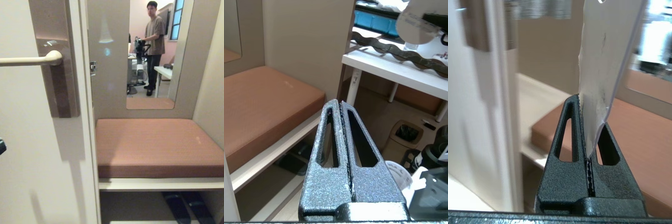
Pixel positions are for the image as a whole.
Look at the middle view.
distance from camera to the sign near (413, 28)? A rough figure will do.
approximately 43 centimetres
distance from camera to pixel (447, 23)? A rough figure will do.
approximately 40 centimetres
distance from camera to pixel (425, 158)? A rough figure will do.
approximately 62 centimetres
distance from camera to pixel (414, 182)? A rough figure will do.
approximately 33 centimetres
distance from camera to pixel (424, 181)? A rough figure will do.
approximately 32 centimetres
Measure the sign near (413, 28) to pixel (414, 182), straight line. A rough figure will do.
approximately 30 centimetres
